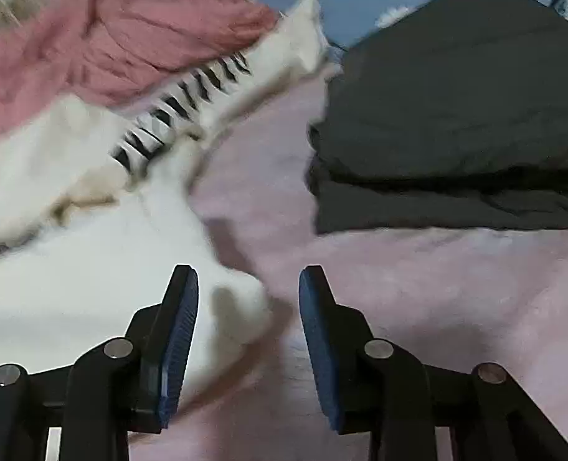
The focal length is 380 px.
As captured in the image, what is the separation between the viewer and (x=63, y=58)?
1.860 ft

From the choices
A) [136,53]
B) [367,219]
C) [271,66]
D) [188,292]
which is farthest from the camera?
[136,53]

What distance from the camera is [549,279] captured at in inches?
6.95

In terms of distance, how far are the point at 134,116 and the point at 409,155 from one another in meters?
0.41

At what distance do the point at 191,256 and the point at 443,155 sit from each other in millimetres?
153

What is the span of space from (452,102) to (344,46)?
308 millimetres

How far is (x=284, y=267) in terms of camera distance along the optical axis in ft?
0.78

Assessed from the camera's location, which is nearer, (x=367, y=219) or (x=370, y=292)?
(x=370, y=292)

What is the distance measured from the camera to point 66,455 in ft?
0.16

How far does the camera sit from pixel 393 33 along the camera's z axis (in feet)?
1.14

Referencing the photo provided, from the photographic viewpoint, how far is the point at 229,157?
1.181ft

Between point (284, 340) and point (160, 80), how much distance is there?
1.686ft

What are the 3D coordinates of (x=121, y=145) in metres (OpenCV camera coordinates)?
(-0.142, -0.072, 0.309)

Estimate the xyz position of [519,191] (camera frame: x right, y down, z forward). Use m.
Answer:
(0.153, -0.019, 0.213)

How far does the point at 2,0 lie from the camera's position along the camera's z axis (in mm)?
813

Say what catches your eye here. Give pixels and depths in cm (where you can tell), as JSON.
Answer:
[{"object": "bed", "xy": [529, 349], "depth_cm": 15.2}, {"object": "garment", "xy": [12, 318]}]

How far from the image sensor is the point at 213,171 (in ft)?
1.13

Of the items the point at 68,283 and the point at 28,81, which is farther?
the point at 28,81
